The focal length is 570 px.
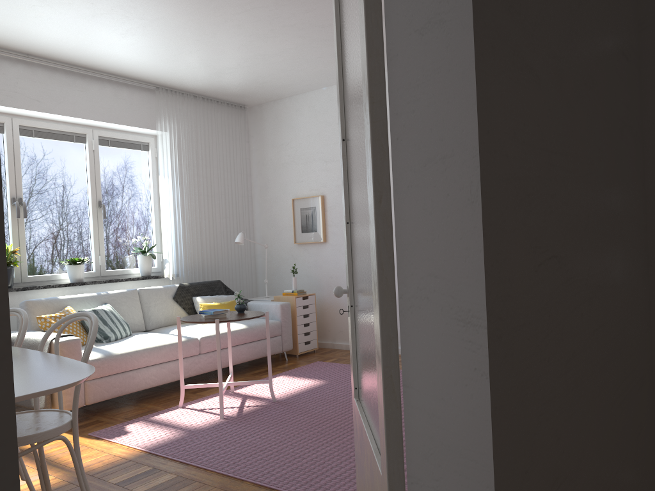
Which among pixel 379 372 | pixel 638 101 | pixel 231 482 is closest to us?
pixel 379 372

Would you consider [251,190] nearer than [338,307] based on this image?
No

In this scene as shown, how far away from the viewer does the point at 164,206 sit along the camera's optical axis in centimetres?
589

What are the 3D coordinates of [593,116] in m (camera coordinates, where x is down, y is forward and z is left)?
(-0.24, 0.99, -0.46)

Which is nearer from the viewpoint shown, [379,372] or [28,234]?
[379,372]

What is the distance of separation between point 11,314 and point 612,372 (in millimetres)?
2756

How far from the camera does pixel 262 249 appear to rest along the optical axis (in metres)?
6.95

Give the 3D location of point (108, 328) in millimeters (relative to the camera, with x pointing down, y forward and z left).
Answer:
(592, 4602, 1778)

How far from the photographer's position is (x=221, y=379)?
153 inches

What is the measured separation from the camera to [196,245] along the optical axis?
6194mm

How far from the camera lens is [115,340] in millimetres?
4609

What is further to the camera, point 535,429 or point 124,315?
point 124,315

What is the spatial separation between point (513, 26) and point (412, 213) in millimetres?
258

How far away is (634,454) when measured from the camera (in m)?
1.21

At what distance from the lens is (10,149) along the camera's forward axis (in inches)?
195

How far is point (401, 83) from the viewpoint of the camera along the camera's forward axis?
2.01 ft

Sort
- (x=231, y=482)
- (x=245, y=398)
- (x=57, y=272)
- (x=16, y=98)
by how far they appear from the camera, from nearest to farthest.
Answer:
(x=231, y=482) → (x=245, y=398) → (x=16, y=98) → (x=57, y=272)

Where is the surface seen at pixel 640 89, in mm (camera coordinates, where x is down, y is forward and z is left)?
(-421, 1436, -793)

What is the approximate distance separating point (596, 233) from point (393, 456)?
0.58m

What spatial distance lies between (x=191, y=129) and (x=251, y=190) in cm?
114

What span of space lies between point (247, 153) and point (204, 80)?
1309 mm

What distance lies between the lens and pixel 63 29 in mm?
4326

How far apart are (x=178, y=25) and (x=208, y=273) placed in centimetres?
277
